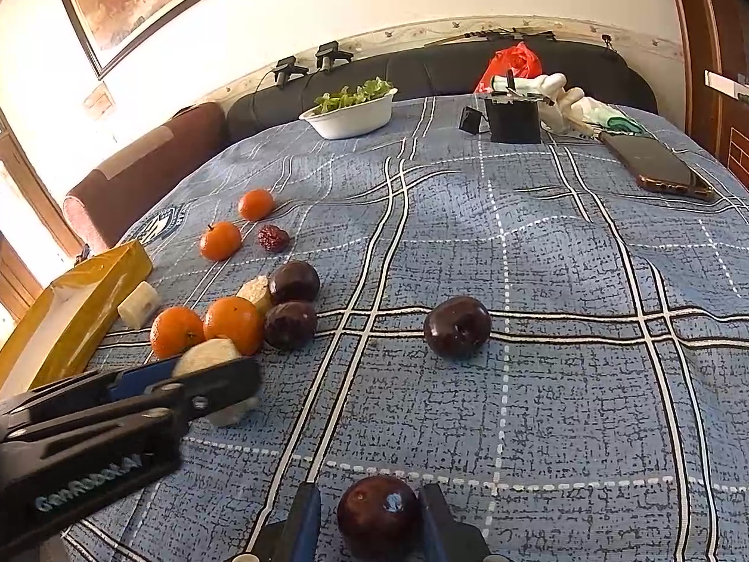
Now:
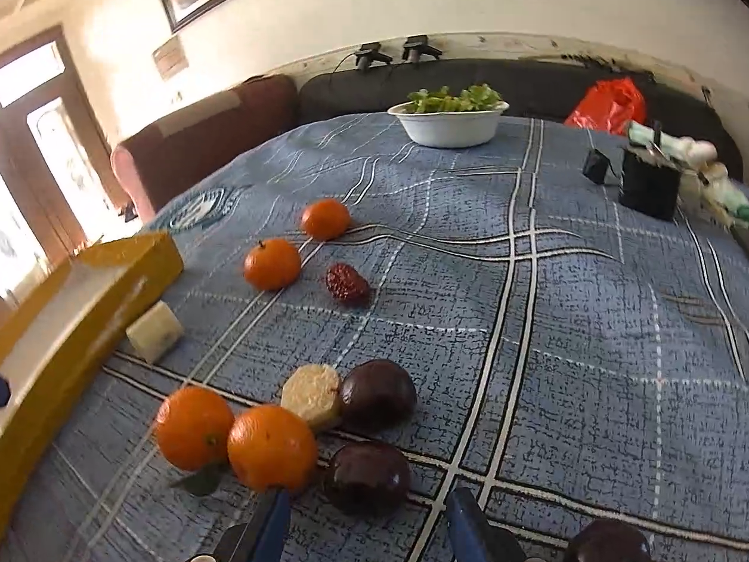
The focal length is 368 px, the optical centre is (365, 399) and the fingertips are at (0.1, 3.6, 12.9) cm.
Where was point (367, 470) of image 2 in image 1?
[287, 311]
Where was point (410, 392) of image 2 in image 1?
[315, 277]
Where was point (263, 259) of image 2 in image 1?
[213, 236]
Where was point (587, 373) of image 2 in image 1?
[444, 244]
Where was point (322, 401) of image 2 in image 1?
[259, 294]
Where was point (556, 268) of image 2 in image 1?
[420, 191]
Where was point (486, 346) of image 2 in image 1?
[367, 245]
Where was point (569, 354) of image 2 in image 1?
[431, 237]
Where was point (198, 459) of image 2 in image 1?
[182, 345]
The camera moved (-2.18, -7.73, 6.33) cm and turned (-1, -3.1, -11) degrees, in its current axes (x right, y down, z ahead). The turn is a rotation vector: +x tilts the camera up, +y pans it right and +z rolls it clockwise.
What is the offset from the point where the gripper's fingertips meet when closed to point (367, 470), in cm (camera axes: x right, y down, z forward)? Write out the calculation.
Same point in image 1: (287, 311)
Lens distortion: small
Corrected for the turn = (287, 311) rotated by (1, 3.1, 11) degrees = (326, 294)
Shift in y = 294 - 470 = -176 px
Pixels from centre = 294 - 399 = -105 px
Depth = (focal length × move down - pixels from centre × move ahead) / shift = (368 × (-7.73) - (-105) × 6.33) / (-176) = (-2844.64 - (-664.65)) / (-176) = -2179.99 / (-176) = 12.4 cm
Right of the camera = (x - centre x) × depth / focal length = (367 - 365) × 12.4 / 368 = 0.1 cm
Down from the camera = (y - centre y) × depth / focal length = (470 - 399) × 12.4 / 368 = 2.4 cm
Offset = (right, down, depth) - fingertips = (0.1, 2.4, 12.4) - (0.1, 3.6, 12.9) = (0.0, -1.2, -0.5) cm
Between the fingers? maybe
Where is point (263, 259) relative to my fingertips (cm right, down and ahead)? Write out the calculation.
Same point in image 1: (213, 236)
Lens distortion: too large to triangulate
Estimated depth ≈ 21.4 cm
Right of the camera ≈ -6.4 cm
Down from the camera ≈ -8.9 cm
Offset = (right, down, depth) - fingertips = (-6.4, -8.9, 21.4) - (0.1, 3.6, 12.9) = (-6.5, -12.5, 8.5) cm
Between the fingers? no
